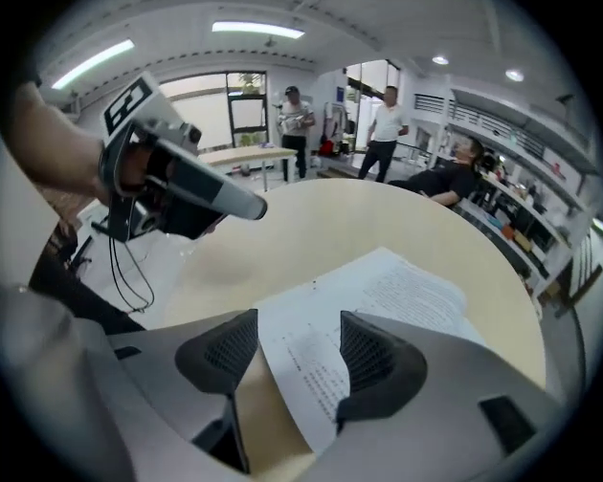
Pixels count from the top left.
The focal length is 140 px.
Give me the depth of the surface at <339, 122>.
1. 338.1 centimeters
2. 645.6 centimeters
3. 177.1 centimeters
1
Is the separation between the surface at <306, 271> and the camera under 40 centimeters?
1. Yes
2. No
1
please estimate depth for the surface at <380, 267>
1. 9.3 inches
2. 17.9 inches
1
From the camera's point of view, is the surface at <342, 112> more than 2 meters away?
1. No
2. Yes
2
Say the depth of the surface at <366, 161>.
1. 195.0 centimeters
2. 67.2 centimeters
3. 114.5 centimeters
1
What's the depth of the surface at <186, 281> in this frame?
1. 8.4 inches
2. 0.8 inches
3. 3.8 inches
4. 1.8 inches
1
